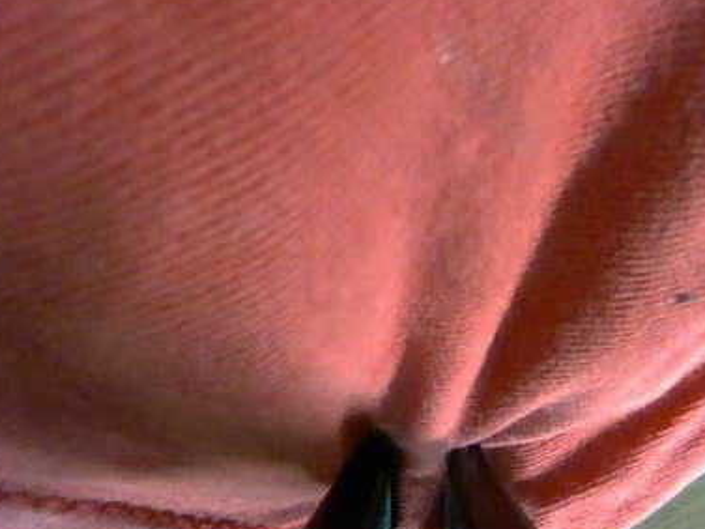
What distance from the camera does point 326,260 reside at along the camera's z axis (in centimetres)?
7.3

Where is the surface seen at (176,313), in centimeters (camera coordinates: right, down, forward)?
(-2.0, 0.6, 7.4)

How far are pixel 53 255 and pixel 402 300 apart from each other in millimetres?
41

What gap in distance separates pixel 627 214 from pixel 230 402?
6.0 centimetres

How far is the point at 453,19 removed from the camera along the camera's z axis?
59mm

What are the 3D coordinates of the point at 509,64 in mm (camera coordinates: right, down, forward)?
(17, -22, 63)

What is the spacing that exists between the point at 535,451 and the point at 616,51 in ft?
0.247

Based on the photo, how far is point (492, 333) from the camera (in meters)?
0.089

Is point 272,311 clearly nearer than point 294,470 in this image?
Yes

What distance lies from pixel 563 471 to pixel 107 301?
0.292ft

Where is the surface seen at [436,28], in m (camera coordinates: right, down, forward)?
(0.008, -0.023, 0.059)

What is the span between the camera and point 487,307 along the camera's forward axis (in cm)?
8.5

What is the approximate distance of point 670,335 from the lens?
0.301ft

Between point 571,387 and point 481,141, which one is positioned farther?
point 571,387

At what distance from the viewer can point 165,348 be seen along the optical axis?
78mm

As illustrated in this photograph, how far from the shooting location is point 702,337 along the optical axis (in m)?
0.097

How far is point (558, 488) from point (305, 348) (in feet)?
0.220

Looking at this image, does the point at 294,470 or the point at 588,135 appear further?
the point at 294,470

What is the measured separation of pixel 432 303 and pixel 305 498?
0.046 meters

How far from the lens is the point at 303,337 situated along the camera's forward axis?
0.080 meters

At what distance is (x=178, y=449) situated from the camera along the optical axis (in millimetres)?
93
